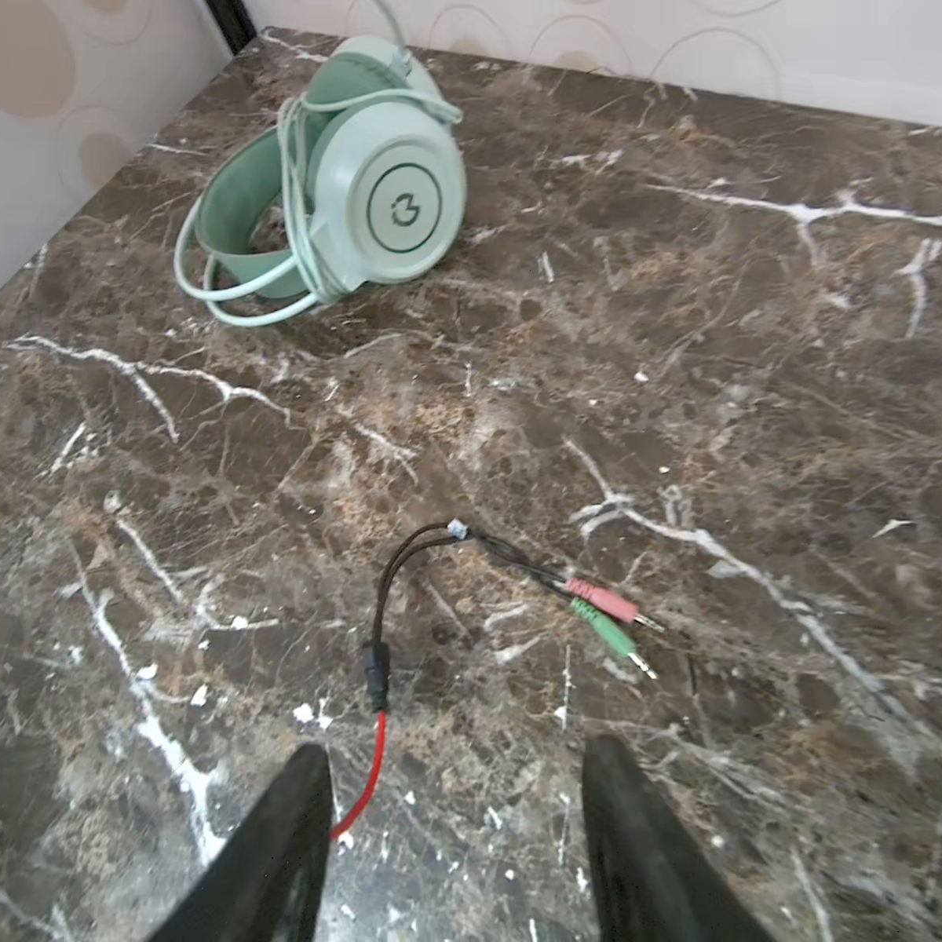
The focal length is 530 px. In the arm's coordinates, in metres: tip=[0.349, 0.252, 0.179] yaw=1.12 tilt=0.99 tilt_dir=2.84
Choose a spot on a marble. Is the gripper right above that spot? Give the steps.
Marble: at (801, 364)
Spot straight below the gripper: (538, 774)
Gap right in the image ≈ 0.160 m
Gap up in the image ≈ 0.183 m
Image right, in the arm's axes = (cos(yaw), sin(yaw)) = (cos(1.12), sin(1.12)) = (0.436, 0.900)
Image up, in the arm's axes = (-sin(yaw), cos(yaw)) = (-0.900, 0.436)
Move = gap right × image right + gap up × image up = 0.160 × (0.436, 0.900) + 0.183 × (-0.900, 0.436) = (-0.095, 0.224) m
Goal = tip + move = (0.349, 0.252) + (-0.095, 0.224) = (0.254, 0.476) m
Length of the move = √((-0.095)² + 0.224²) = 0.243 m
Lined up (within 0.02 m)? 0.243 ≥ 0.02, so no
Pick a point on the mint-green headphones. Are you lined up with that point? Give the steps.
Mint-green headphones: at (357, 148)
Spot straight below the gripper: (538, 774)
Gap right in the image ≈ -0.069 m
Gap up in the image ≈ 0.297 m
Image right, in the arm's axes = (cos(yaw), sin(yaw)) = (cos(1.12), sin(1.12)) = (0.436, 0.900)
Image up, in the arm's axes = (-sin(yaw), cos(yaw)) = (-0.900, 0.436)
Move = gap right × image right + gap up × image up = -0.069 × (0.436, 0.900) + 0.297 × (-0.900, 0.436) = (-0.297, 0.067) m
Goal = tip + move = (0.349, 0.252) + (-0.297, 0.067) = (0.052, 0.319) m
Length of the move = √((-0.297)² + 0.067²) = 0.304 m
Lined up (within 0.02 m)? 0.304 ≥ 0.02, so no
